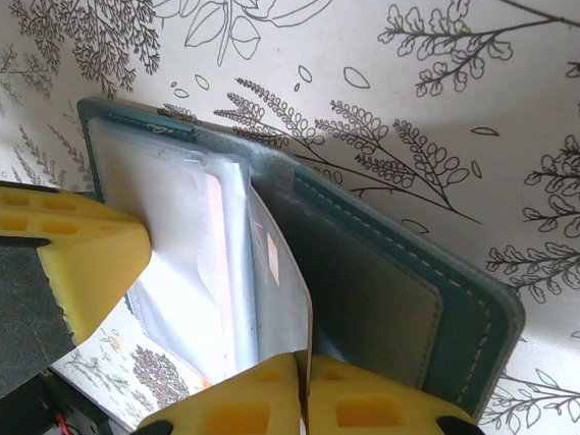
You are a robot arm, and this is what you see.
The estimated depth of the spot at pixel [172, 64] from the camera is 11.7 cm.
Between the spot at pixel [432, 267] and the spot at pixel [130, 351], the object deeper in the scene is the spot at pixel [130, 351].
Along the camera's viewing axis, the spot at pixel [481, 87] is 7.4 cm out.
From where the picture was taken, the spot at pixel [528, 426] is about 10.0 cm away.
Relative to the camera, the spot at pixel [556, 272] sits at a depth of 8.1 cm.
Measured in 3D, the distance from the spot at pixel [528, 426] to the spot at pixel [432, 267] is 5.4 cm.
